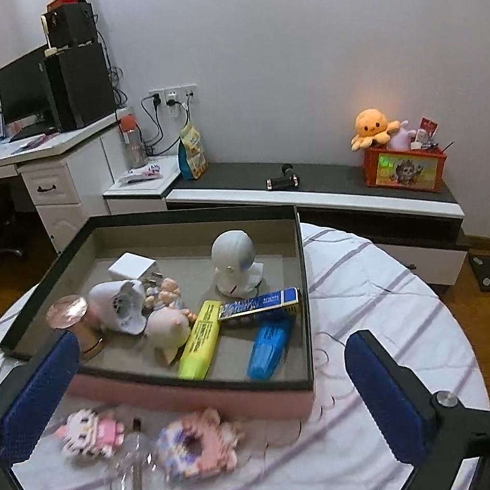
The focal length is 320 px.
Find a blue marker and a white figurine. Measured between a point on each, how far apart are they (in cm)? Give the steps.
Blue marker: at (271, 346), depth ≈ 25.9 cm
White figurine: at (234, 261), depth ≈ 30.2 cm
Offset across the image ≈ 7.7 cm
Depth offset = 30.2 - 25.9 = 4.3 cm
Distance = sqrt(offset across the image^2 + depth offset^2) = sqrt(7.7^2 + 4.3^2) = 8.8 cm
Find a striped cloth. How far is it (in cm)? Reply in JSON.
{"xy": [387, 312], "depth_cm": 27.9}
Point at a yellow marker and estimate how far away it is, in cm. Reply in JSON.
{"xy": [201, 338], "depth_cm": 28.0}
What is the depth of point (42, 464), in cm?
19.5
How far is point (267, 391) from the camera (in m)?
0.195
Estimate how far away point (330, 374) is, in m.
0.242
